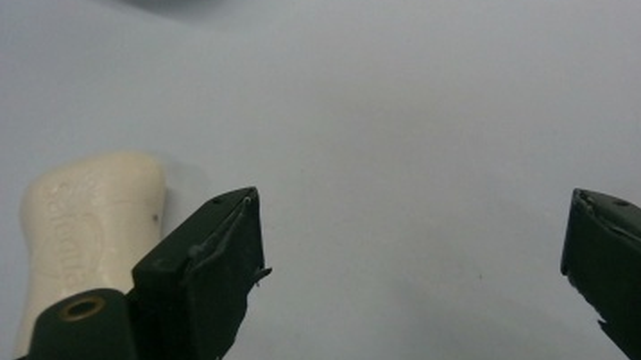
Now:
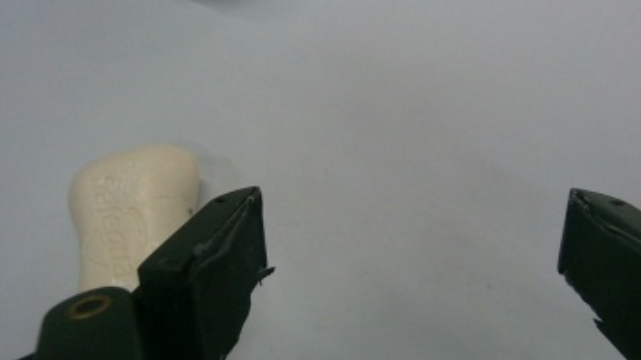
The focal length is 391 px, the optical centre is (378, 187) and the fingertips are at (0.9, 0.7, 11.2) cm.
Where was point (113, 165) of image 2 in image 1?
[69, 172]
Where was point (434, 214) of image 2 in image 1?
[423, 213]
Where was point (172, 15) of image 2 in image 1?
[139, 30]
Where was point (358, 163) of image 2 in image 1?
[338, 165]
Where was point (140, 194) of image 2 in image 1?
[97, 199]
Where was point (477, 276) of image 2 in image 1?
[473, 276]
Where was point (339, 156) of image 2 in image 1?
[316, 158]
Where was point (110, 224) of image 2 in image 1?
[62, 233]
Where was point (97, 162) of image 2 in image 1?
[54, 171]
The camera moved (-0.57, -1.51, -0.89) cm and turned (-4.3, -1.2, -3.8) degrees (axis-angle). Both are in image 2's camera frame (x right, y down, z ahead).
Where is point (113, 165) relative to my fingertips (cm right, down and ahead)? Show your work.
In image 1: (69, 172)
Lens distortion: small
Without the rotation = (69, 172) rotated by (4.3, 1.2, 3.8) degrees = (82, 123)
Disparity in y = 123 - 165 = -42 px
Pixels from centre = 123 - 187 = -64 px
Depth = (focal length * move down - pixels from centre * move ahead) / disparity = (391 * (-1.51) - (-64) * (-0.89)) / (-42) = (-590.41 - 56.96) / (-42) = -647.37 / (-42) = 15.4 cm
Right of the camera ≈ -10.6 cm
Down from the camera ≈ -0.9 cm
Offset = (right, down, depth) - fingertips = (-10.6, -0.9, 15.4) - (0.9, 0.7, 11.2) = (-11.5, -1.6, 4.2) cm
Would closing now pinch that exact spot? no
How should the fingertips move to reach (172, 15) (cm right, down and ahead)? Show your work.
In image 1: (139, 30)
Lens distortion: small
Without the rotation = (139, 30) rotated by (4.3, 1.2, 3.8) degrees = (154, -19)
Disparity in y = -19 - 15 = -34 px
Pixels from centre = -19 - 187 = -206 px
Depth = (focal length * move down - pixels from centre * move ahead) / disparity = (391 * (-1.51) - (-206) * (-0.89)) / (-34) = (-590.41 - 183.34) / (-34) = -773.75 / (-34) = 22.8 cm
Right of the camera ≈ -12.2 cm
Down from the camera ≈ -10.1 cm
Offset = (right, down, depth) - fingertips = (-12.2, -10.1, 22.8) - (0.9, 0.7, 11.2) = (-13.1, -10.8, 11.6) cm
Would closing now pinch that exact spot? no
